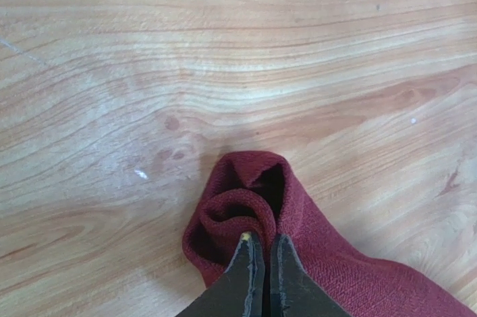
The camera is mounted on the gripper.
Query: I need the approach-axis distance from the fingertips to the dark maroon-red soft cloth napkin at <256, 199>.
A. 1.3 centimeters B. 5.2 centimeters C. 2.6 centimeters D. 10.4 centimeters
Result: A.
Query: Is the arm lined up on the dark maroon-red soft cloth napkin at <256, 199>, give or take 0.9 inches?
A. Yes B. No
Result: A.
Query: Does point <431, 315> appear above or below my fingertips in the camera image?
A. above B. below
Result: B.
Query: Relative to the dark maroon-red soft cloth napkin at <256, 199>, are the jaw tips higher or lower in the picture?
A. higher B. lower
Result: B.
